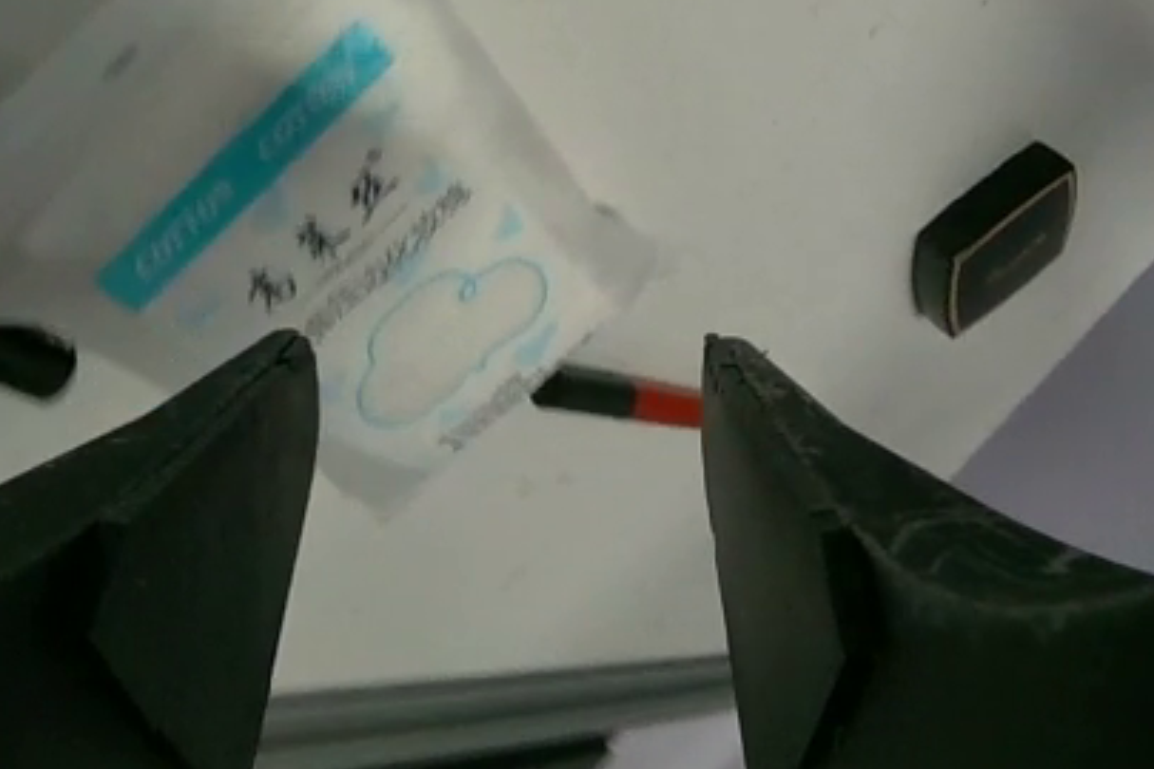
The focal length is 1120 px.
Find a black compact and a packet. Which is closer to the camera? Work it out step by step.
Black compact: pixel (1001, 234), depth ≈ 41.3 cm
Packet: pixel (272, 138), depth ≈ 18.6 cm
Comparison: 18.6 < 41.3
Closer to the camera: packet
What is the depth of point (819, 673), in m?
0.083
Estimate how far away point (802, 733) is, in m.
0.089
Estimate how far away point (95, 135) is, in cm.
17.4
